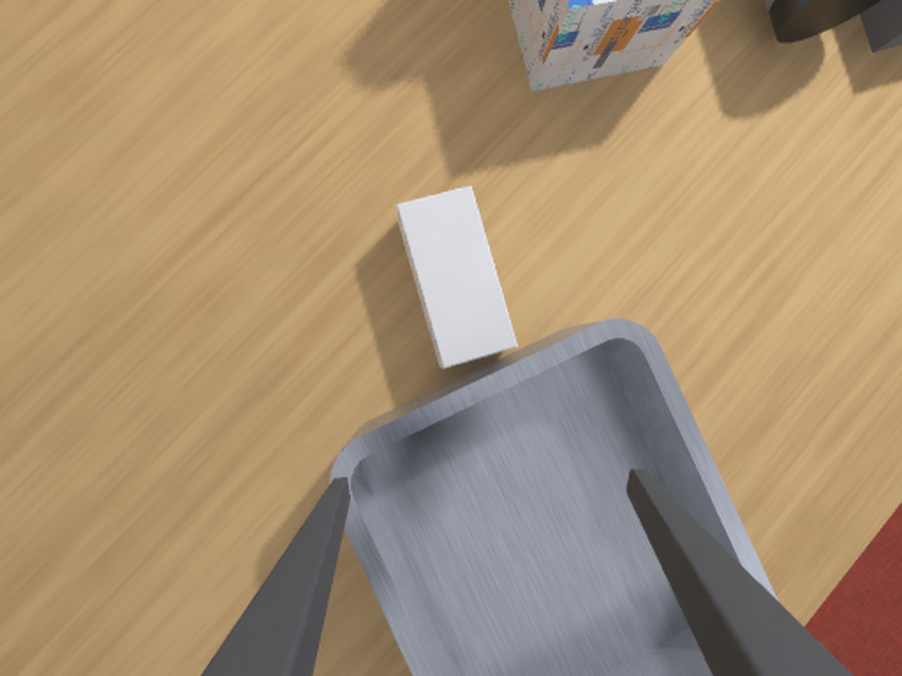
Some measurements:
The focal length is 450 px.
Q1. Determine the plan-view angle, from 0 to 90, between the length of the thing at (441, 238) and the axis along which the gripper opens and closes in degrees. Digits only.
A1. 75

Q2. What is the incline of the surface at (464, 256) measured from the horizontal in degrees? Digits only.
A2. 0

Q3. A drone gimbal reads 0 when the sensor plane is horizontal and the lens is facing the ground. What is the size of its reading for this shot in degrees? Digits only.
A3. 5

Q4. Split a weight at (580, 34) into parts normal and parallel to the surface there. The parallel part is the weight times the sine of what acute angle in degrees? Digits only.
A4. 90

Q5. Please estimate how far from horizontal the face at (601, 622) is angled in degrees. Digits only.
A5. 0

